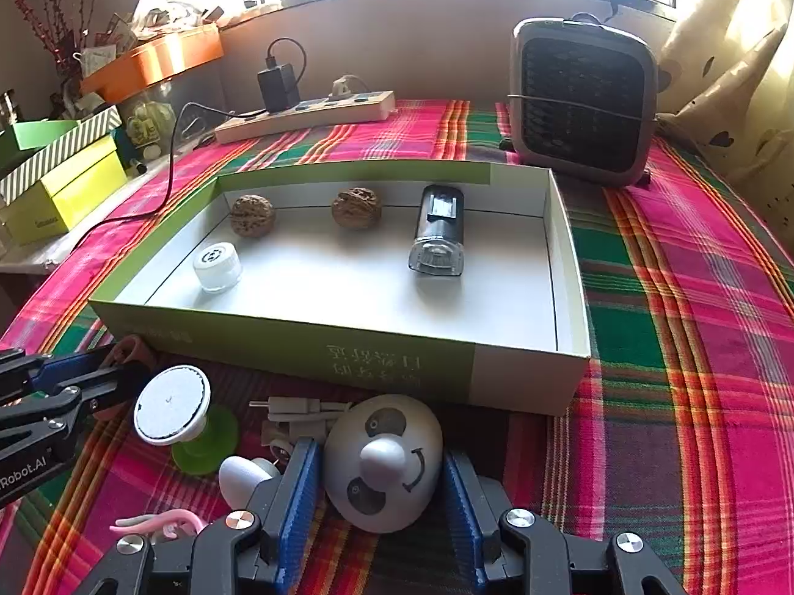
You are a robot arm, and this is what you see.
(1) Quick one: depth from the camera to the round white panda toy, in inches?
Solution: 4.1 inches
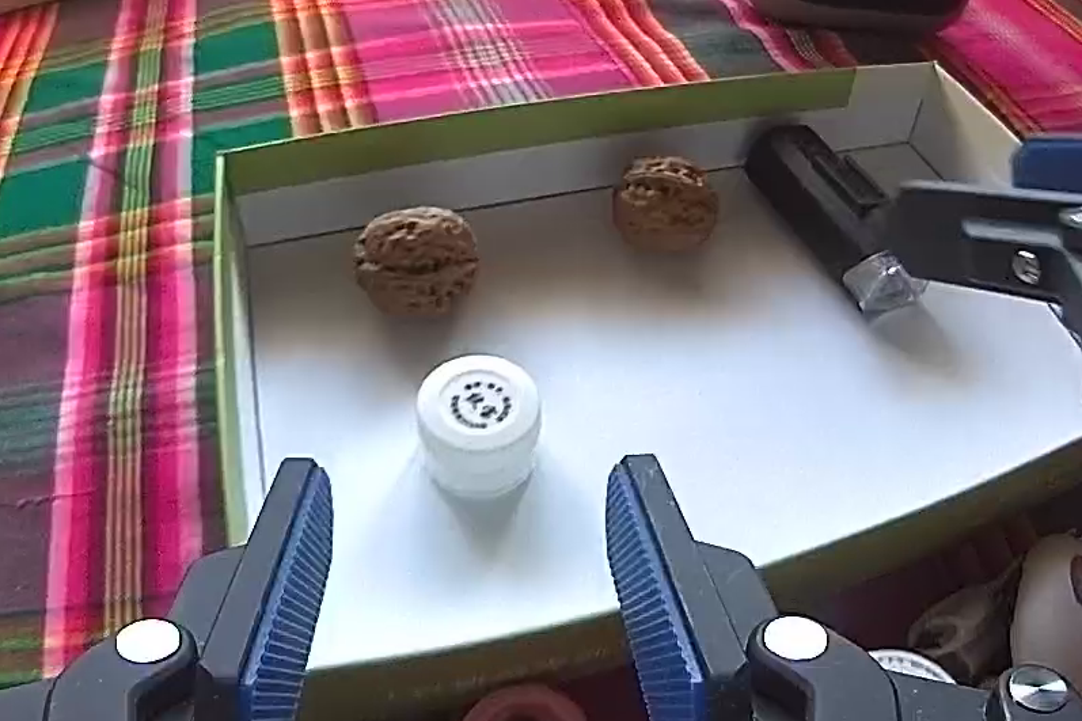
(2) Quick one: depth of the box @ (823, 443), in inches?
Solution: 7.4 inches
